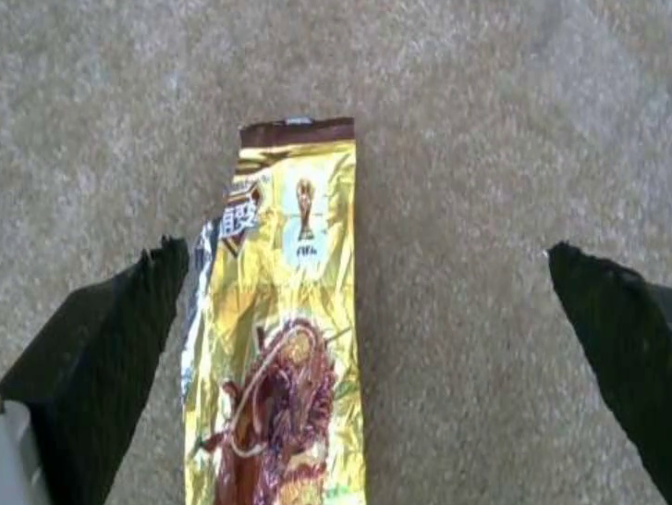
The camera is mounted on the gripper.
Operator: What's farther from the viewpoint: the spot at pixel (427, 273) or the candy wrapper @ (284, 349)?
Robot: the spot at pixel (427, 273)
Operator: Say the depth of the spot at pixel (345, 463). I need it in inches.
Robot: approx. 6.6 inches
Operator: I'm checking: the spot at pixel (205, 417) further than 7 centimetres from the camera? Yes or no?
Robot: yes
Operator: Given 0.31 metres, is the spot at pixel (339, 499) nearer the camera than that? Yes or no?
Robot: yes
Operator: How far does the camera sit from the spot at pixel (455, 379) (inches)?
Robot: approx. 7.9 inches
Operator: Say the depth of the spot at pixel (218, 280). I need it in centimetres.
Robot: approx. 17.7 centimetres
